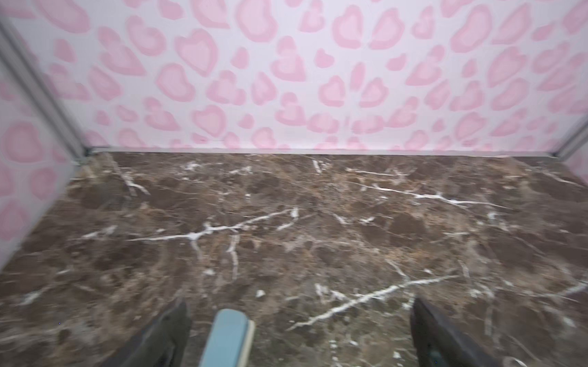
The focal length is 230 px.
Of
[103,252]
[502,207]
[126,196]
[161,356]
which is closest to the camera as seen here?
[161,356]

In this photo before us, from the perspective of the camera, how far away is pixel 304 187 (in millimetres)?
468

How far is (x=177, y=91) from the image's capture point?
1.512ft

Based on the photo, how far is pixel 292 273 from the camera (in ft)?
1.16

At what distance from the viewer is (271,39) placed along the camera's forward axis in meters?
0.41

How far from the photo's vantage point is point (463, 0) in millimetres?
382

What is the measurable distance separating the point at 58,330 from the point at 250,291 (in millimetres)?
236

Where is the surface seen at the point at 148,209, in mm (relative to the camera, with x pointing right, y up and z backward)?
(-258, -43, -414)

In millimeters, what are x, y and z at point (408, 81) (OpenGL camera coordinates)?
(237, 199, -471)

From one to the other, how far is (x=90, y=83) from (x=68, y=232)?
0.26 m

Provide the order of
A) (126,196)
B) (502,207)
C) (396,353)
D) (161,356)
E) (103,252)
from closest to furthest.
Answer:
(161,356), (396,353), (103,252), (126,196), (502,207)

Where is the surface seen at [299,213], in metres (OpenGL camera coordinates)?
(0.009, -0.052, -0.426)

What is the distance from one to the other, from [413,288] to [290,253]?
19.4 centimetres

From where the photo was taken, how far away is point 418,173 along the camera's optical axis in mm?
515

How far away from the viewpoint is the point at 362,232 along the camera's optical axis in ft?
1.34

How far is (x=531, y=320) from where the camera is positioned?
0.33 meters

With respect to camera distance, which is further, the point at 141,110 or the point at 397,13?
the point at 141,110

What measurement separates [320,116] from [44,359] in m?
0.54

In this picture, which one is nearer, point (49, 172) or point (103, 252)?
point (103, 252)

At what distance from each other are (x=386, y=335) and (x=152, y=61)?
563mm

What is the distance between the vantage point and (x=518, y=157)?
0.57 m

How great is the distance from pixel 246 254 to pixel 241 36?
350 mm

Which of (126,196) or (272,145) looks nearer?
(126,196)
